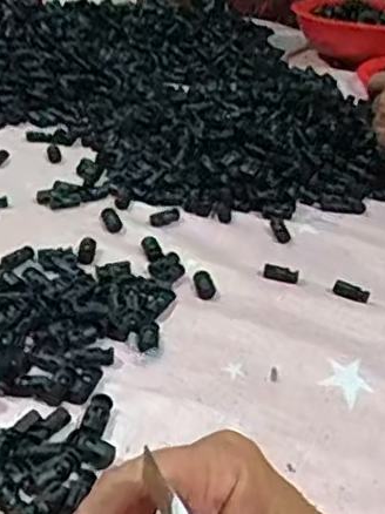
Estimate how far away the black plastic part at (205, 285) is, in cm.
55.9
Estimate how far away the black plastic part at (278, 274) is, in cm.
57.9
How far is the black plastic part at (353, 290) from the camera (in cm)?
56.3
